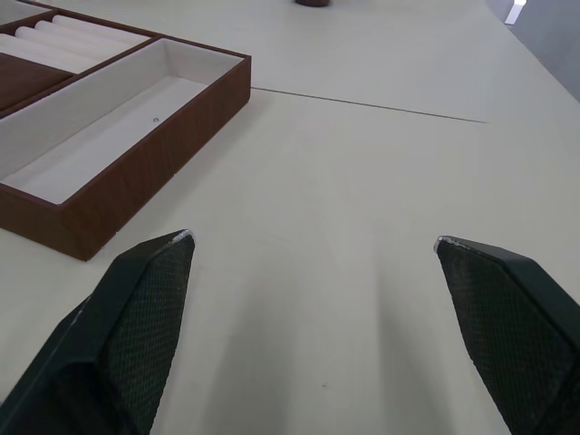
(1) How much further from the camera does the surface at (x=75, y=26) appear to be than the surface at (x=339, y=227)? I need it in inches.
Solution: about 2.7 inches
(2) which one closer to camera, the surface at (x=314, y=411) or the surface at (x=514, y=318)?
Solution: the surface at (x=514, y=318)
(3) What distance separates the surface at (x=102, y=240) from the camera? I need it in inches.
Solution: about 5.7 inches
